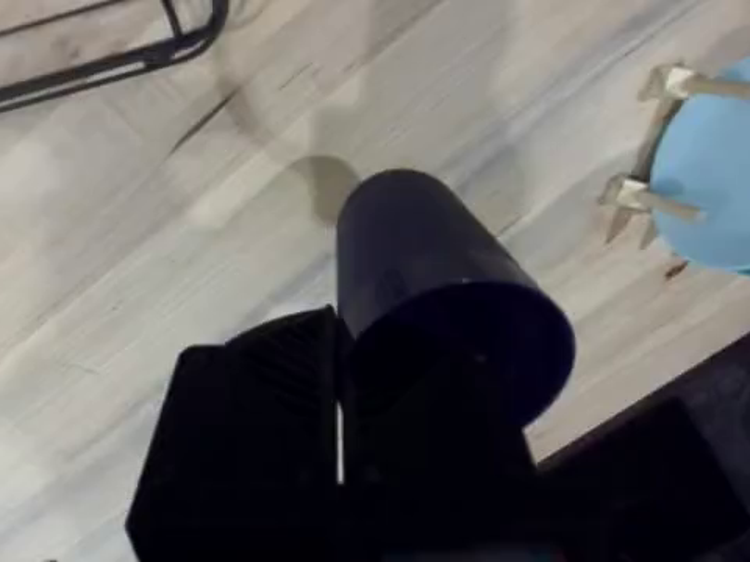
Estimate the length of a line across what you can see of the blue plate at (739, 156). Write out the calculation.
Real size ≈ 11.3 cm
Edges: (738, 64), (738, 270)
Apparent size = 270 - 64 = 206 px
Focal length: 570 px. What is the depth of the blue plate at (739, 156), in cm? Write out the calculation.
Distance = focal length · real size / apparent size = 570 · 11.3 / 206 = 31.3 cm
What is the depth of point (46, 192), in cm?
35.5
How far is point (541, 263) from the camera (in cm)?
38.6
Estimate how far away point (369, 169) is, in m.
0.360
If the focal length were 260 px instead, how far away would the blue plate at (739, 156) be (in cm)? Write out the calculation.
Distance = focal length · real size / apparent size = 260 · 11.3 / 206 = 14.3 cm
